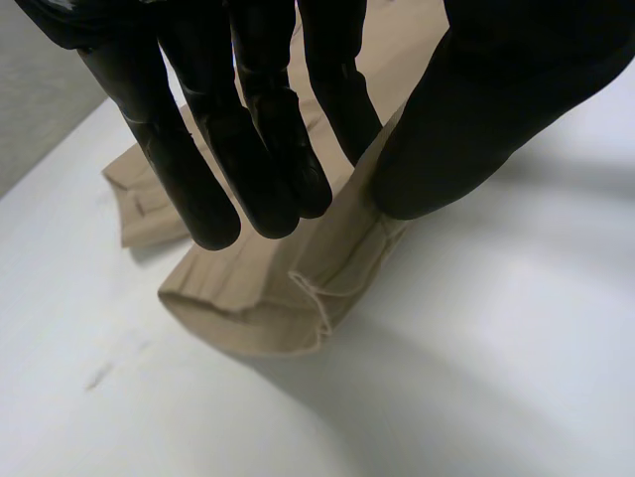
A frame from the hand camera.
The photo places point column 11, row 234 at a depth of 59 cm.
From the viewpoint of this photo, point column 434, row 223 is 28 cm away.
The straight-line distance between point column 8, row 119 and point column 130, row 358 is 60 cm.
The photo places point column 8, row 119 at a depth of 67 cm.
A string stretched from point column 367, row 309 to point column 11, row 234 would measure 61 cm.
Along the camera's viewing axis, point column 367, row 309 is 26 cm out.
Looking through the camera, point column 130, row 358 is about 33 cm away.
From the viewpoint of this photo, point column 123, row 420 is 29 cm away.
